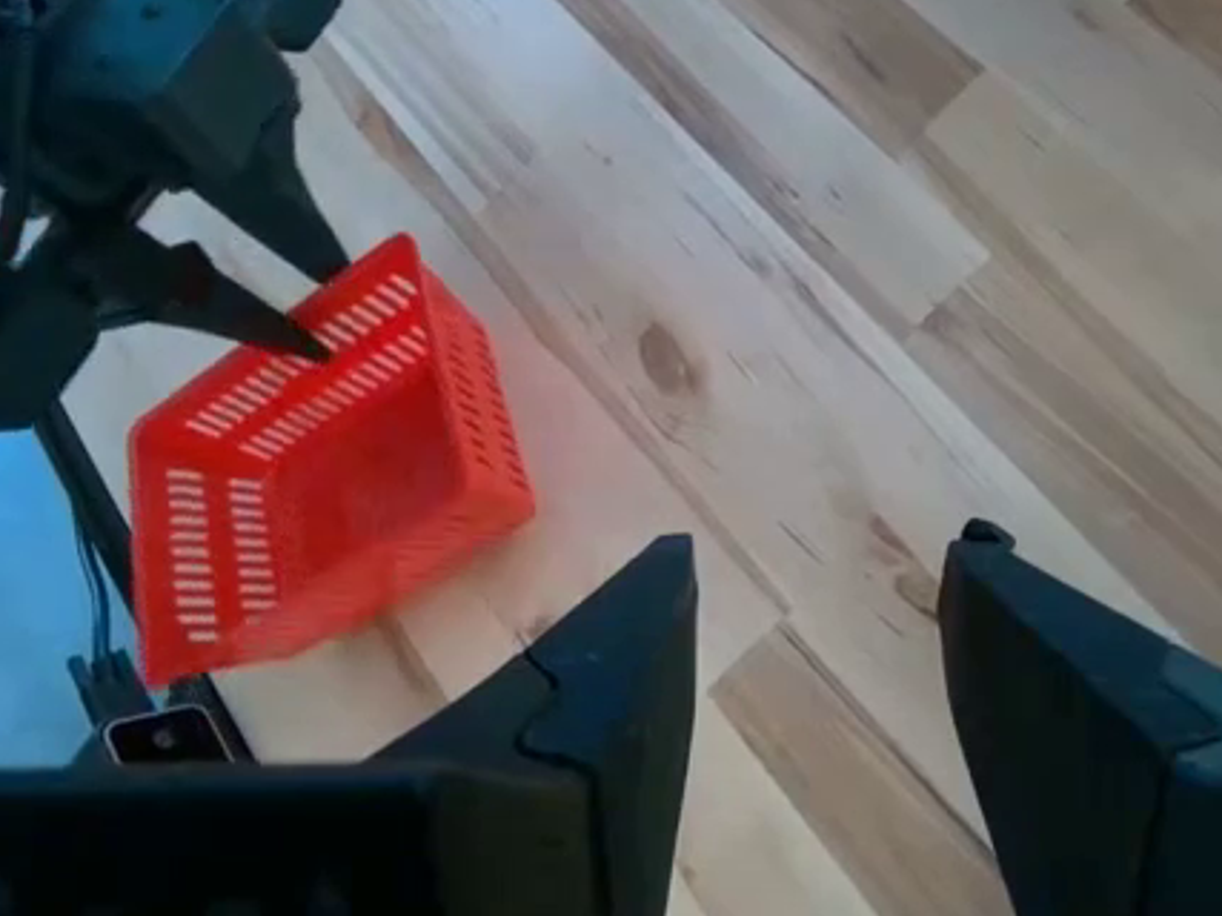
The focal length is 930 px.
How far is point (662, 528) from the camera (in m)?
0.342
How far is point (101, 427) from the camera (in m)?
0.442
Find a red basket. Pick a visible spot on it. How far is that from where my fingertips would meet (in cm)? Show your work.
Where the fingertips would meet: pixel (826, 570), depth ≈ 10.9 cm
Red basket: pixel (327, 476), depth ≈ 39.1 cm
Ahead = object depth − fingertip depth = 39.1 − 10.9 = 28.2 cm
Right of the fingertips ≈ -18.4 cm
Down from the fingertips ≈ 0.9 cm
Total distance = √(ahead² + right² + down²) = √(28.2² + (-18.4)² + 0.9²) = 33.7 cm
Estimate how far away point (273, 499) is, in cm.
39.2
